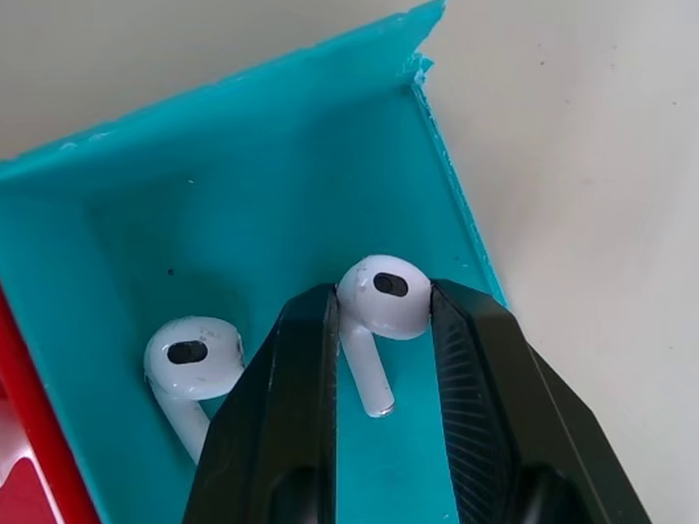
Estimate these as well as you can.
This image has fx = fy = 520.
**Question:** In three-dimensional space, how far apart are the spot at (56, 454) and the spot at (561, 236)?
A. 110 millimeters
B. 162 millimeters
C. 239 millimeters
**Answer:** A.

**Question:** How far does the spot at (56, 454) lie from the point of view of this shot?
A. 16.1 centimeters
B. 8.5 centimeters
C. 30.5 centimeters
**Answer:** B.

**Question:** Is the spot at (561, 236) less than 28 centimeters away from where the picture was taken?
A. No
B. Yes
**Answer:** B.

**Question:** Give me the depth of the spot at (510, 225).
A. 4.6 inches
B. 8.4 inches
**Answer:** A.

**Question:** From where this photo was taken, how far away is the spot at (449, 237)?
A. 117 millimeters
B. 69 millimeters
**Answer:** A.

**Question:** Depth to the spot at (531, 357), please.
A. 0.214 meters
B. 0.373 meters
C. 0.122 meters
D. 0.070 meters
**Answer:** D.

